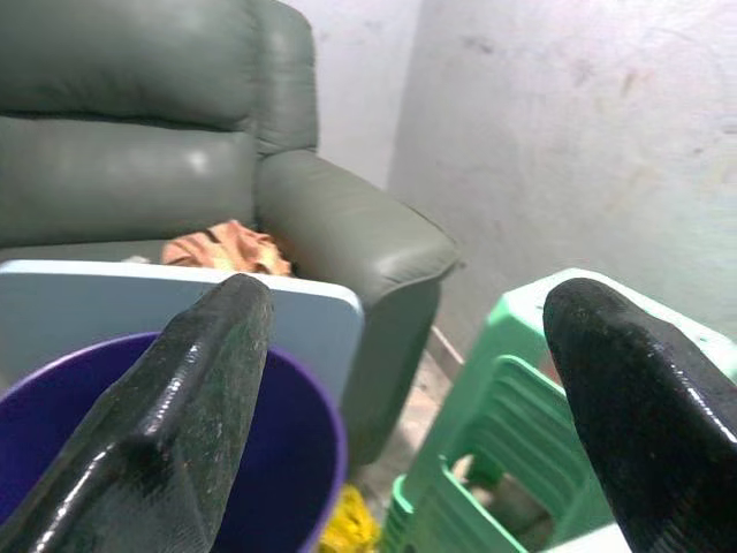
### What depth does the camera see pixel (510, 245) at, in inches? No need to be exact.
around 41 in

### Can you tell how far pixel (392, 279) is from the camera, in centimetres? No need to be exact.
around 74 cm

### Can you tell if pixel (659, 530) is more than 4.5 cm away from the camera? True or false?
true

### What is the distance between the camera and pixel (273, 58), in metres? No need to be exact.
around 1.06 m

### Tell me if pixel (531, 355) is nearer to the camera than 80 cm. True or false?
true

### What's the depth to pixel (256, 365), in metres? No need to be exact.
around 0.09 m

